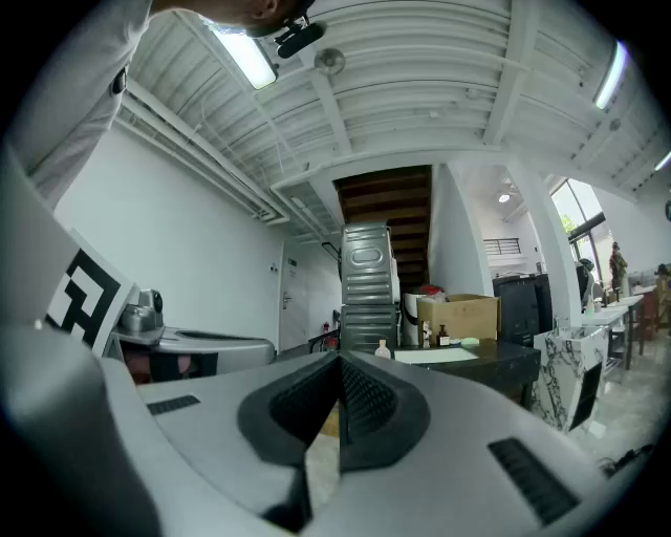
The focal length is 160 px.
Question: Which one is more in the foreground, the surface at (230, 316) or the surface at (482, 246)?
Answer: the surface at (482, 246)

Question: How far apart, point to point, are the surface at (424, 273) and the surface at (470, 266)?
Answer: ~5.0 ft

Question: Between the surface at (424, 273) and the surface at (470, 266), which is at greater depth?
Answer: the surface at (424, 273)

